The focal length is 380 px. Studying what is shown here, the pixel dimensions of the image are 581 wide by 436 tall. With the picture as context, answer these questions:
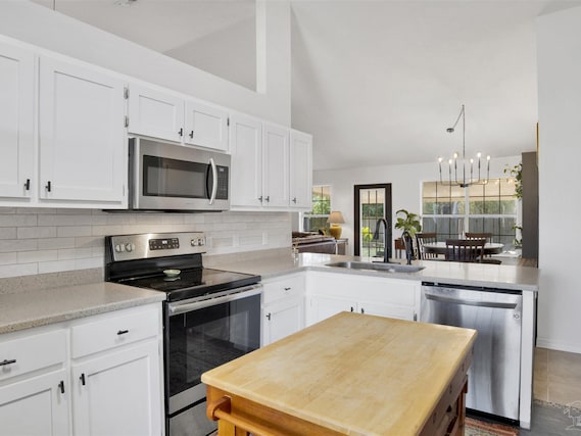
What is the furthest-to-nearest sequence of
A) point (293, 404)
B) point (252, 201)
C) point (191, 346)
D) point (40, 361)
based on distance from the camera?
1. point (252, 201)
2. point (191, 346)
3. point (40, 361)
4. point (293, 404)

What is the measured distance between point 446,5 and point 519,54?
1.28m

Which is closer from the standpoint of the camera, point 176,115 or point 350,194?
point 176,115

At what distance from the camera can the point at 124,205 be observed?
7.26ft

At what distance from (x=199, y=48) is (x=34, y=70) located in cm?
319

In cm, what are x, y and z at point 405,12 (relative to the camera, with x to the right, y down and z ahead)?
(116, -207, 385)

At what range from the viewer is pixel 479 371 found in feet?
7.84

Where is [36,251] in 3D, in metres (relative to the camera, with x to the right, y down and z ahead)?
(-1.39, 0.18, 2.11)

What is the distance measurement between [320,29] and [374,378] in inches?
165

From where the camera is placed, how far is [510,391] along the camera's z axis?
2310 mm

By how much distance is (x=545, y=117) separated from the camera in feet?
12.2

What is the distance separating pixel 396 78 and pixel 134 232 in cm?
412

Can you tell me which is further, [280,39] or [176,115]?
[280,39]

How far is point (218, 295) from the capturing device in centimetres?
230

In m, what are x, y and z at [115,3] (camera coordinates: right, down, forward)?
(-1.62, -1.98, 3.57)

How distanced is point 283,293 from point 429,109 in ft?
14.5

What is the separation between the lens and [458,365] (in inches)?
47.9

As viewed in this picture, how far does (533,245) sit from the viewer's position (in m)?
6.10

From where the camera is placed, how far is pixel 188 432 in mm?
2146

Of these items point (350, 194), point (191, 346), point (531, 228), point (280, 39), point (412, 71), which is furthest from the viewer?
point (350, 194)

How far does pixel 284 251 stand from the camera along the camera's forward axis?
3.96 meters

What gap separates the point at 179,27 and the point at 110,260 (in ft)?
9.49

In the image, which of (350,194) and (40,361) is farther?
(350,194)
